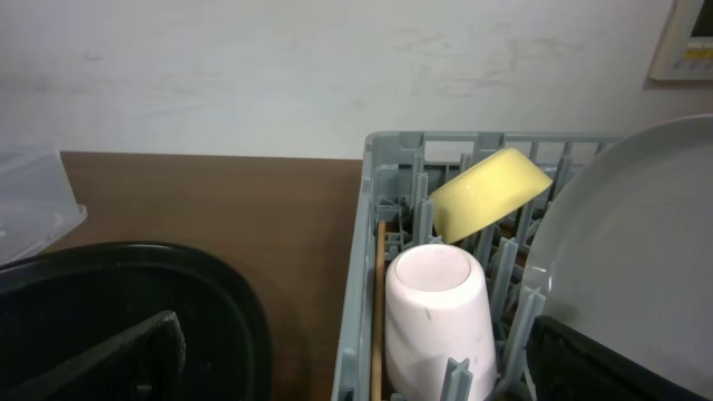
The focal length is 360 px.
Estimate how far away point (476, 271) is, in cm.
21.1
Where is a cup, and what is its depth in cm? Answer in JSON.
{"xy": [437, 319], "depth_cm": 20.0}
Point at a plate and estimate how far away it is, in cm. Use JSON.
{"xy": [619, 269], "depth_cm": 22.7}
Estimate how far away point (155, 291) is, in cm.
35.1
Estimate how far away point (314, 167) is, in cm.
60.9
